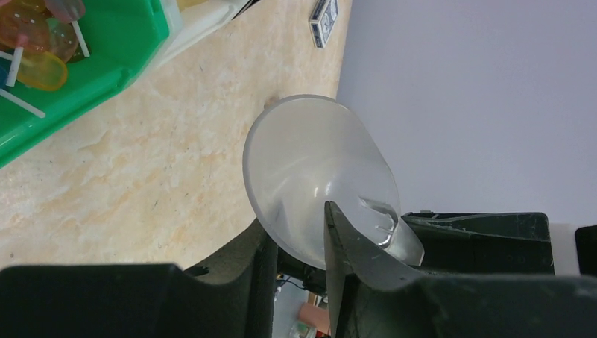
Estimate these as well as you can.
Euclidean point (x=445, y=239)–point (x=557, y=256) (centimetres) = 8
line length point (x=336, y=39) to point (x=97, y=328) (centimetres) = 74
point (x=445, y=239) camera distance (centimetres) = 24
